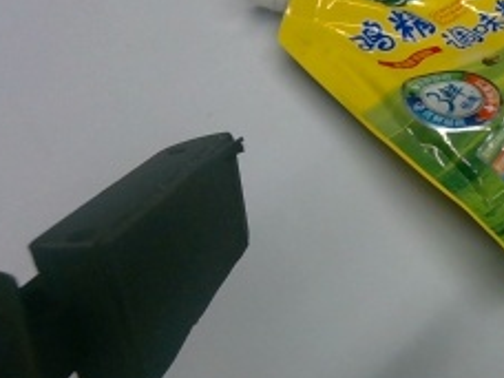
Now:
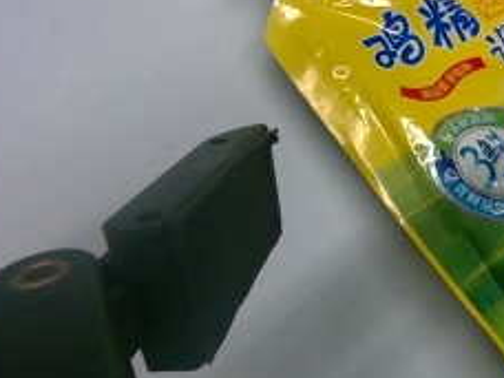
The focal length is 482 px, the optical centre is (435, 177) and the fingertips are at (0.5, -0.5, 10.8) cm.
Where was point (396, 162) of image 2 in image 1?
[378, 103]
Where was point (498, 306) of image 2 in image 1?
[465, 189]
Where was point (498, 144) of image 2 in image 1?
[454, 90]
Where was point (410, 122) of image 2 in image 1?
[386, 80]
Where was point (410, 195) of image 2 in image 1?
[390, 124]
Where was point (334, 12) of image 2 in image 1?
[327, 22]
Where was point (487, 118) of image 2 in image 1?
[445, 76]
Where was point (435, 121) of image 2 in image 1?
[406, 79]
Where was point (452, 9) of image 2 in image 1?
[413, 18]
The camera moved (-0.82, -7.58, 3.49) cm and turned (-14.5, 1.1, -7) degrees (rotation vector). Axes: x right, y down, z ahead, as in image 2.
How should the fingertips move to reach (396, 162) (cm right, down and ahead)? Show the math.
Same point in image 1: (378, 103)
Lens distortion: small
Without the rotation = (378, 103) rotated by (14.5, -1.1, 7) degrees = (382, -38)
Shift in y = -38 − 162 = -200 px
Pixels from centre = -38 − 177 = -215 px
Depth = (focal length × move down − pixels from centre × move ahead) ÷ shift = (482 × (-7.58) − (-215) × 3.49) ÷ (-200) = (-3653.56 − (-750.35)) ÷ (-200) = -2903.21 ÷ (-200) = 14.5 cm
Right of the camera = (x − centre x) × depth ÷ focal length = (396 − 435) × 14.5 ÷ 482 = -1.2 cm
Down from the camera = (y − centre y) × depth ÷ focal length = (162 − 177) × 14.5 ÷ 482 = -0.5 cm
From the fingertips = (right, down, depth) − fingertips = (-1.2, -0.5, 14.5) − (0.5, -0.5, 10.8) = (-1.7, 0.0, 3.7) cm
Is that point where the fingertips would close? no
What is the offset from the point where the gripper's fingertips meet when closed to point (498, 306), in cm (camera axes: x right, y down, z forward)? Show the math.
Same point in image 1: (465, 189)
Lens distortion: small
Without the rotation = (465, 189) rotated by (14.5, -1.1, 7) degrees = (462, 69)
Shift in y = 69 − 306 = -237 px
Pixels from centre = 69 − 177 = -108 px
Depth = (focal length × move down − pixels from centre × move ahead) ÷ shift = (482 × (-7.58) − (-108) × 3.49) ÷ (-237) = (-3653.56 − (-376.92)) ÷ (-237) = -3276.64 ÷ (-237) = 13.8 cm
Right of the camera = (x − centre x) × depth ÷ focal length = (498 − 435) × 13.8 ÷ 482 = 1.8 cm
Down from the camera = (y − centre y) × depth ÷ focal length = (306 − 177) × 13.8 ÷ 482 = 3.7 cm
From the fingertips = (right, down, depth) − fingertips = (1.8, 3.7, 13.8) − (0.5, -0.5, 10.8) = (1.3, 4.2, 3.0) cm
Is that point where the fingertips would close? no
